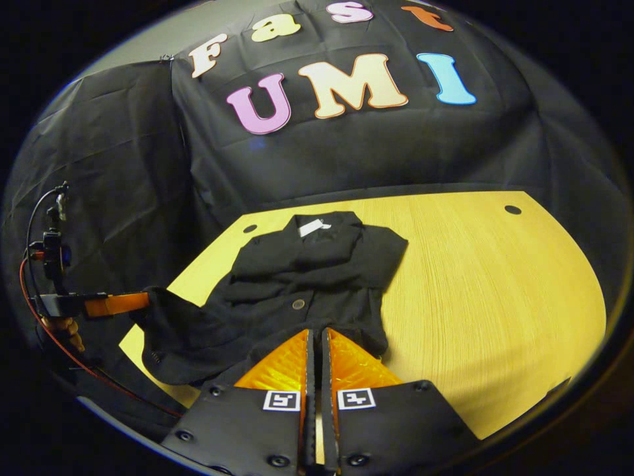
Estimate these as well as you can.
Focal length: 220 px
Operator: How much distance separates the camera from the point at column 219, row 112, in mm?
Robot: Approximately 731 mm.
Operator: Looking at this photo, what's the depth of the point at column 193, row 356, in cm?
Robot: I'd estimate 22.0 cm.
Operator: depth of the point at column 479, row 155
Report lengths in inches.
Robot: Maybe 22.9 in.
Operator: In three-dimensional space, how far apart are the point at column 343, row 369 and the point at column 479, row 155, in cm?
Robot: About 87.7 cm.
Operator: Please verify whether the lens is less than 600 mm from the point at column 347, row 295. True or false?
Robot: True.
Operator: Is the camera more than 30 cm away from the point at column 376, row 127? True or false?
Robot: True.
